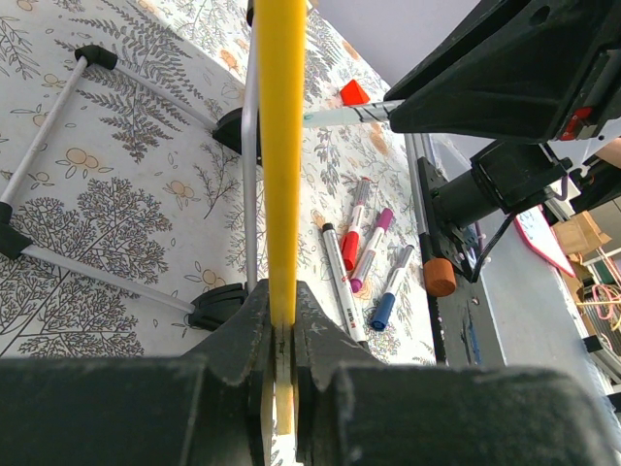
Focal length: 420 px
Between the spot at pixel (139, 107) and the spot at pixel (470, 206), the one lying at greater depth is the spot at pixel (470, 206).
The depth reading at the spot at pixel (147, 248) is 21.8cm.
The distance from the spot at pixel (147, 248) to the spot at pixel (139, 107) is 10.4cm.
